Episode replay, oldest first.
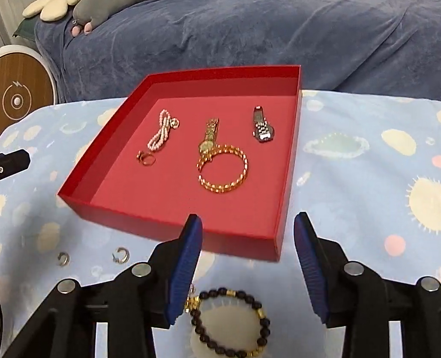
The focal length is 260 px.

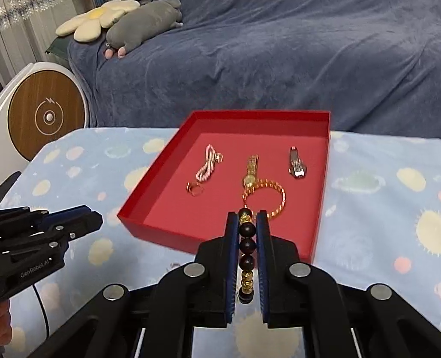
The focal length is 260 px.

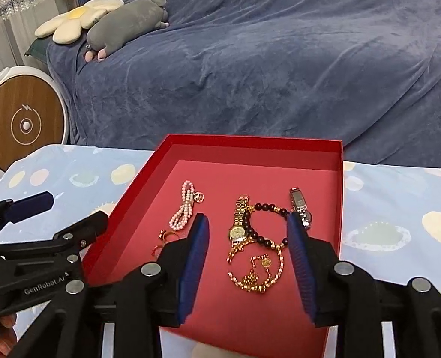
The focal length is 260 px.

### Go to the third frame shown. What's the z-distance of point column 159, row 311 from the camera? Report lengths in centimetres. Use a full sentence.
Point column 159, row 311 appears at a camera distance of 7.0cm.

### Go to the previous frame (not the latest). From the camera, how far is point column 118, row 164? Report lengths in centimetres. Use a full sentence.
Point column 118, row 164 sits 48.9cm from the camera.

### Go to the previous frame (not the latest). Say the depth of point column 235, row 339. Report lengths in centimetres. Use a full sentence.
The z-distance from the camera to point column 235, row 339 is 22.9cm.

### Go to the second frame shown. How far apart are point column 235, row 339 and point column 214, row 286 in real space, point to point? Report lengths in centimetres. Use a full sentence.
The straight-line distance between point column 235, row 339 and point column 214, row 286 is 19.6cm.

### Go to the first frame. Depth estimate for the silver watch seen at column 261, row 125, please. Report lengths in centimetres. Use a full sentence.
The silver watch seen at column 261, row 125 is at a depth of 30.8cm.

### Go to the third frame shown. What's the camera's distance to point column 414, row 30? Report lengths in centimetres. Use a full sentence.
Point column 414, row 30 lies at roughly 59.4cm from the camera.

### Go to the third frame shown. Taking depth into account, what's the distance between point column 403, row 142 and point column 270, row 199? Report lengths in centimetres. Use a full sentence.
The real-world distance between point column 403, row 142 and point column 270, row 199 is approximately 57.4cm.

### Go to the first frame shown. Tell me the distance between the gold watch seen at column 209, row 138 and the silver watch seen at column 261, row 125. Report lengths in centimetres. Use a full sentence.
Going straight from the gold watch seen at column 209, row 138 to the silver watch seen at column 261, row 125 covers 6.6cm.

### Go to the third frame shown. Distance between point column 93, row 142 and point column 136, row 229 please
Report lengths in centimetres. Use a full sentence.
The segment joining point column 93, row 142 and point column 136, row 229 has a length of 103.3cm.

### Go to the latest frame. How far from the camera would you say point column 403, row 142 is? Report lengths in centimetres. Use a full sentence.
Relative to the camera, point column 403, row 142 sits at a depth of 62.4cm.

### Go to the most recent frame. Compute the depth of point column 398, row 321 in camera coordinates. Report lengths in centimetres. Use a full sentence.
Point column 398, row 321 appears at a camera distance of 6.2cm.

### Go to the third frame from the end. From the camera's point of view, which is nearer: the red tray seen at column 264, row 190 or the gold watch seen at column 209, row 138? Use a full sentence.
Out of the red tray seen at column 264, row 190 and the gold watch seen at column 209, row 138, closest to the camera is the red tray.

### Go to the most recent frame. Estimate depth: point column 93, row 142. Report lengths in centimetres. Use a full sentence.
The distance from the camera to point column 93, row 142 is 118.7cm.

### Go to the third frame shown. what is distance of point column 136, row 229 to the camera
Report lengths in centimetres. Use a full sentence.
Point column 136, row 229 has a depth from the camera of 32.4cm.

